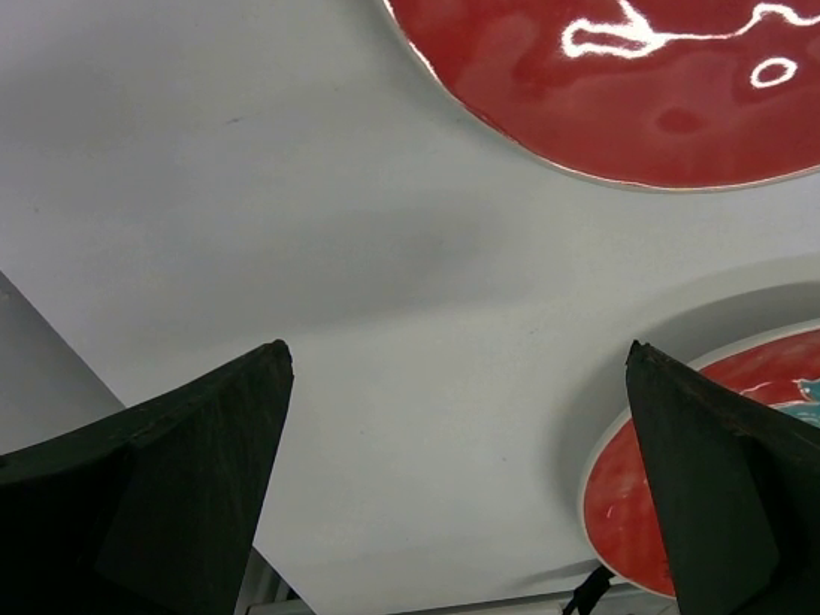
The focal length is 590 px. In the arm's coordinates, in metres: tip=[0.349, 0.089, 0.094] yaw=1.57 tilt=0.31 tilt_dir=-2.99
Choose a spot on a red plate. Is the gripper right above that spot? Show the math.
Red plate: pixel (735, 55)
Going straight down, the gripper lands at: (475, 212)
Error right in the image ≈ 0.080 m
Error up in the image ≈ 0.059 m
Image right, in the arm's axes = (cos(yaw), sin(yaw)) = (cos(1.57), sin(1.57)) = (0.001, 1.000)
Image up, in the arm's axes = (-sin(yaw), cos(yaw)) = (-1.000, 0.001)
Move = error right · image right + error up · image up = 0.080 · (0.001, 1.000) + 0.059 · (-1.000, 0.001) = (-0.059, 0.080) m
New position = tip + move = (0.349, 0.089) + (-0.059, 0.080) = (0.290, 0.169) m
Length of the move = √((-0.059)² + 0.080²) = 0.099 m
Lined up (within 0.02 m)? 0.099 ≥ 0.02, so no
